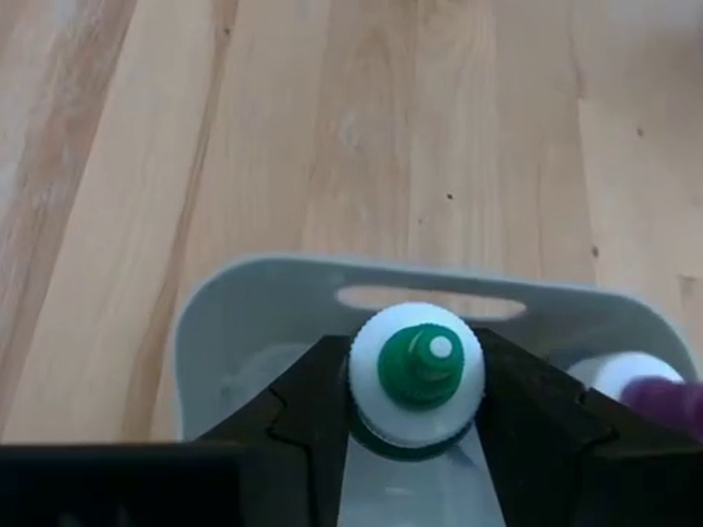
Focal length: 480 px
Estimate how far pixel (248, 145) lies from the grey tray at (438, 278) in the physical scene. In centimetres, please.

12.8 centimetres

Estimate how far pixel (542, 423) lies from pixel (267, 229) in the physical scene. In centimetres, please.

15.4 centimetres

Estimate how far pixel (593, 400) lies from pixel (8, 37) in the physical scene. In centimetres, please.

26.7 centimetres

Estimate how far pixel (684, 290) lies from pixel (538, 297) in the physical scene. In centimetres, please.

15.2 centimetres

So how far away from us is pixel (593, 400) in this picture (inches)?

2.8 inches

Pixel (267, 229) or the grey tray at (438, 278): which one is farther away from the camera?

pixel (267, 229)

